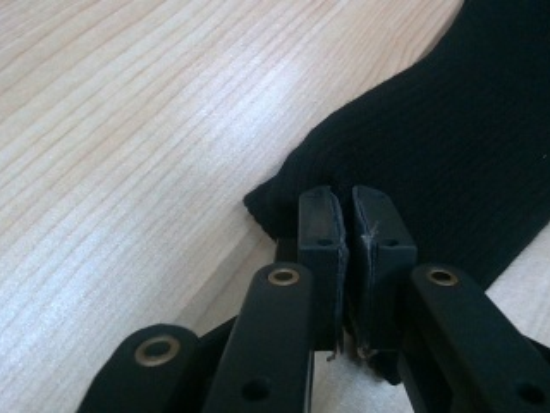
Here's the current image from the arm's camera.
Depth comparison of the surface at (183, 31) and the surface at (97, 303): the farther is the surface at (183, 31).
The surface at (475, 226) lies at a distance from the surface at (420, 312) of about 5.8cm.
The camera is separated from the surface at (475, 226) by 11.0cm.
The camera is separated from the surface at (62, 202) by 12.6cm.
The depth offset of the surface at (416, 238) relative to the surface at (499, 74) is -3.9cm.
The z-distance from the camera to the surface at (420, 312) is 6.6cm.
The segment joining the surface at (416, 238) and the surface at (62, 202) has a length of 11.2cm.
